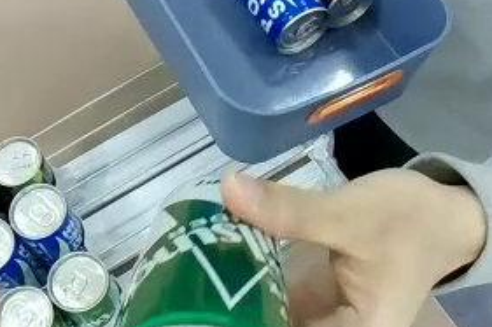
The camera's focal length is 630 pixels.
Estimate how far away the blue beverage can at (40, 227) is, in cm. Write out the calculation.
Actual span ≈ 4.9 cm
Edges: (22, 239), (69, 209)
Apparent span = √((69 − 22)² + (239 − 209)²) = 56 px
Distance from the camera = focal length × actual span ÷ apparent span = 630 × 4.9 ÷ 56 = 55.1 cm
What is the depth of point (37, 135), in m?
0.72
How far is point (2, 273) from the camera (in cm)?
52.6
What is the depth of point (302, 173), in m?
0.69
